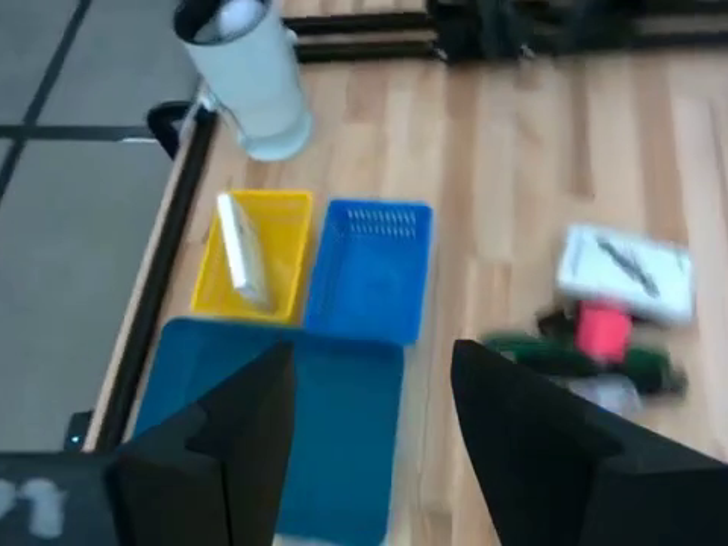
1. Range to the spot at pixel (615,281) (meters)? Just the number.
0.488
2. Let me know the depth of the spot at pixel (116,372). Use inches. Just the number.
21.2
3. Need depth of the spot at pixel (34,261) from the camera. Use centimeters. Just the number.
164.2
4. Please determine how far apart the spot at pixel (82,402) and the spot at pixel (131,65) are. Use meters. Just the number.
1.401
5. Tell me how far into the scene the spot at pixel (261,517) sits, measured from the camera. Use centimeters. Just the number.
7.5
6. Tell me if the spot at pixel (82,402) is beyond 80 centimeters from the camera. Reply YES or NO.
YES.
